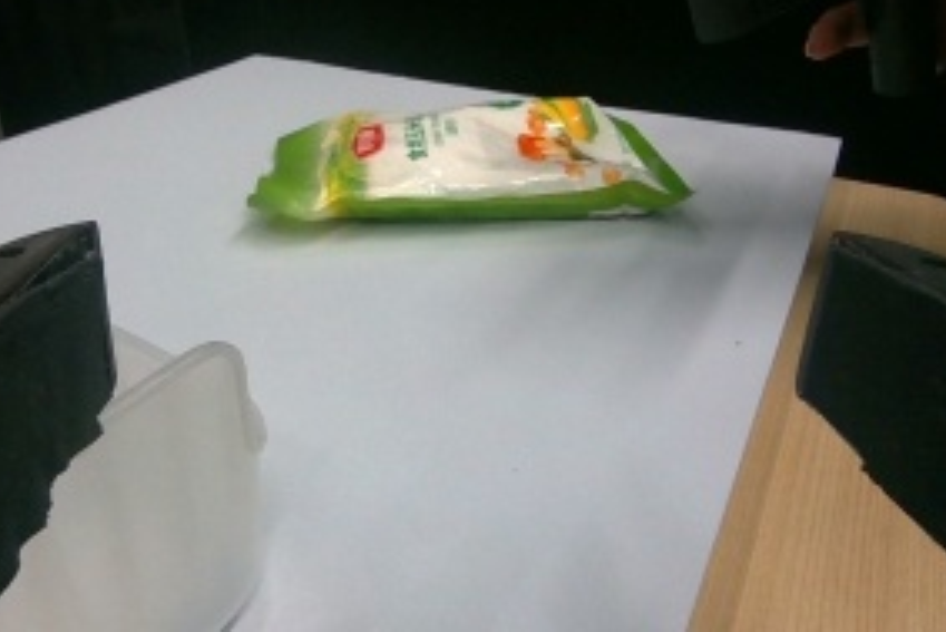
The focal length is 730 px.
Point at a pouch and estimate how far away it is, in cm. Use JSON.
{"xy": [476, 162], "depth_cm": 38.5}
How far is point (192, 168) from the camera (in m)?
0.462
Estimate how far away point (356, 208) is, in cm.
37.1
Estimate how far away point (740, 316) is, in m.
0.302
